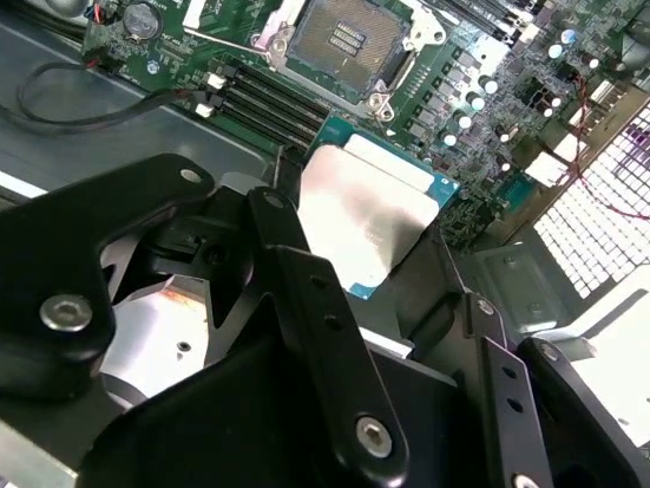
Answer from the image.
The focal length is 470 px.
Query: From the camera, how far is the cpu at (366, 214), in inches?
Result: Approximately 5.9 in.
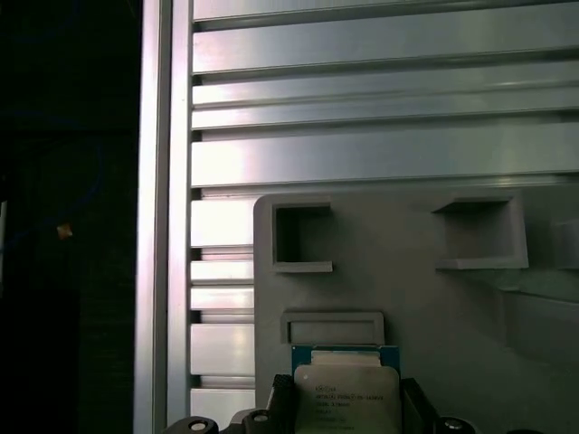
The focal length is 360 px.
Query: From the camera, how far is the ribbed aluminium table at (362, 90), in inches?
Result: Approximately 9.1 in.
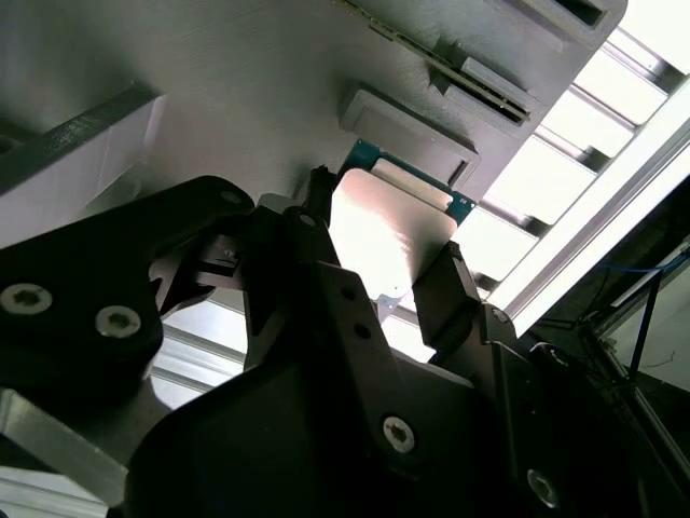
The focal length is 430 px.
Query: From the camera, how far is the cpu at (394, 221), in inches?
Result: Approximately 5.8 in.
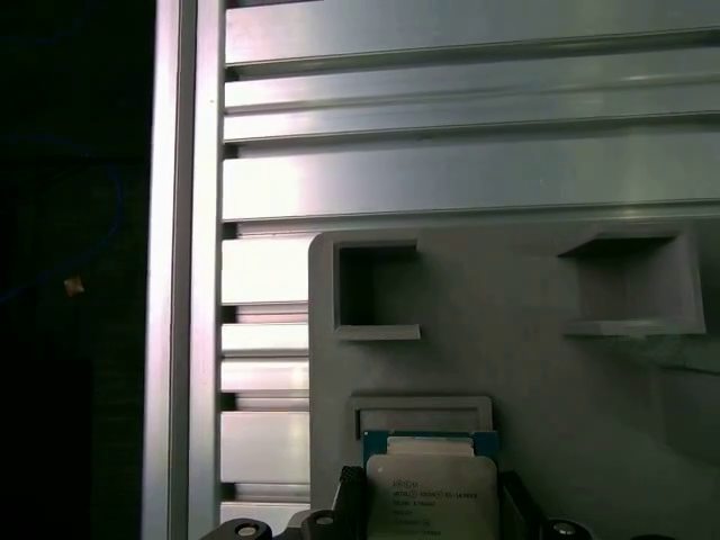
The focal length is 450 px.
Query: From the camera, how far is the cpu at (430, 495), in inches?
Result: Approximately 5.3 in.
